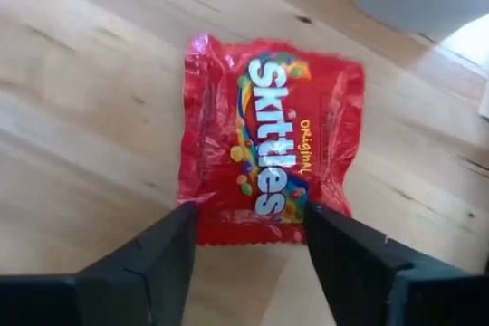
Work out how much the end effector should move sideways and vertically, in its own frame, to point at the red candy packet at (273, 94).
0.006 meters right and 0.042 meters up

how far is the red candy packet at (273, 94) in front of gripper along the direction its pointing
About 0.009 meters

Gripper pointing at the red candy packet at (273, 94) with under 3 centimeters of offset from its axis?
No

